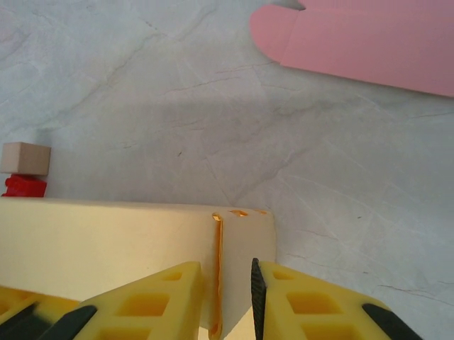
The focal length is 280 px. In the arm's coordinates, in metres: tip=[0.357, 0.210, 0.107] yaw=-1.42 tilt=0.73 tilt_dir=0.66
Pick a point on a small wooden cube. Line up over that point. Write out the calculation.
Small wooden cube: at (24, 159)
Where the gripper would land: (228, 275)
Offset right in the picture ≈ -0.245 m
Offset up in the picture ≈ 0.077 m
Picture right, in the arm's axes = (cos(yaw), sin(yaw)) = (cos(-1.42), sin(-1.42)) = (0.150, -0.989)
Picture up, in the arm's axes = (-sin(yaw), cos(yaw)) = (0.989, 0.150)
Move = offset right × picture right + offset up × picture up = -0.245 × (0.150, -0.989) + 0.077 × (0.989, 0.150) = (0.039, 0.254) m
Target = tip + move = (0.357, 0.210) + (0.039, 0.254) = (0.396, 0.464) m
Length of the move = √(0.039² + 0.254²) = 0.257 m
Lined up to begin with (within 0.02 m)? 0.257 ≥ 0.02, so no
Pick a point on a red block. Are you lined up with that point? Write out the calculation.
Red block: at (21, 185)
Where the gripper would land: (228, 275)
Offset right in the picture ≈ -0.254 m
Offset up in the picture ≈ 0.051 m
Picture right, in the arm's axes = (cos(yaw), sin(yaw)) = (cos(-1.42), sin(-1.42)) = (0.150, -0.989)
Picture up, in the arm's axes = (-sin(yaw), cos(yaw)) = (0.989, 0.150)
Move = offset right × picture right + offset up × picture up = -0.254 × (0.150, -0.989) + 0.051 × (0.989, 0.150) = (0.012, 0.259) m
Target = tip + move = (0.357, 0.210) + (0.012, 0.259) = (0.369, 0.469) m
Length of the move = √(0.012² + 0.259²) = 0.259 m
Lined up (within 0.02 m)? 0.259 ≥ 0.02, so no
